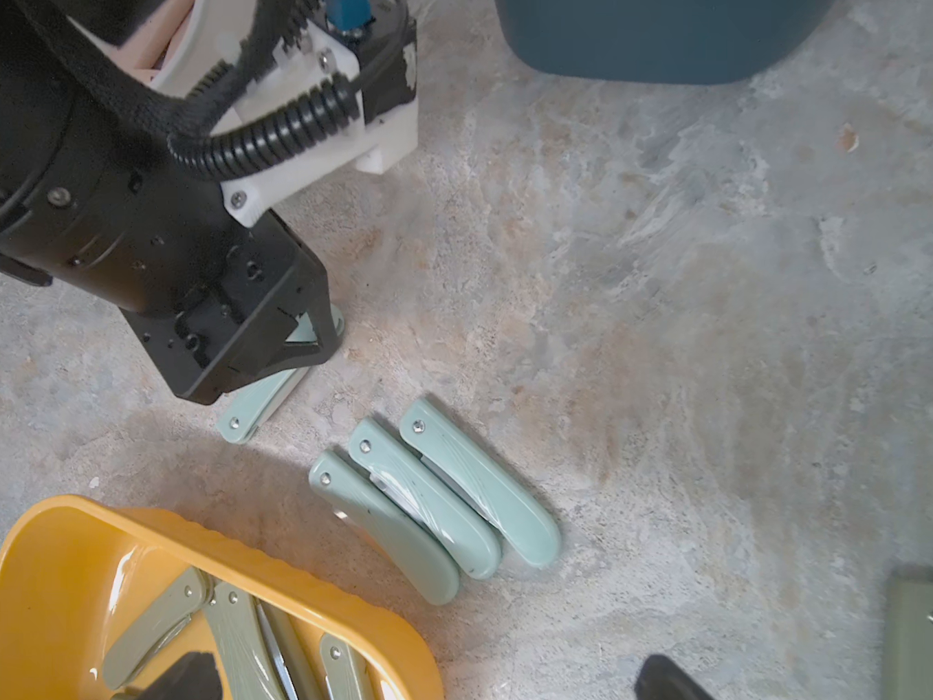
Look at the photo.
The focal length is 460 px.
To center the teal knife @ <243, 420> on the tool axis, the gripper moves 11 centimetres to the left and 5 centimetres down.
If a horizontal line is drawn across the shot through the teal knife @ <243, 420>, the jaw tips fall below it.
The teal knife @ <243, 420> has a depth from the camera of 28 centimetres.
